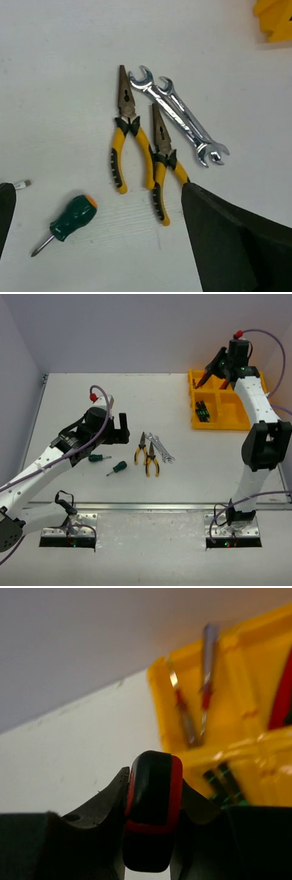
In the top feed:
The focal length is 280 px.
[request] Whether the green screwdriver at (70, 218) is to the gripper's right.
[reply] No.
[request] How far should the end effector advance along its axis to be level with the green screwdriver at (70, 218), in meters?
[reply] About 0.064 m along the axis.
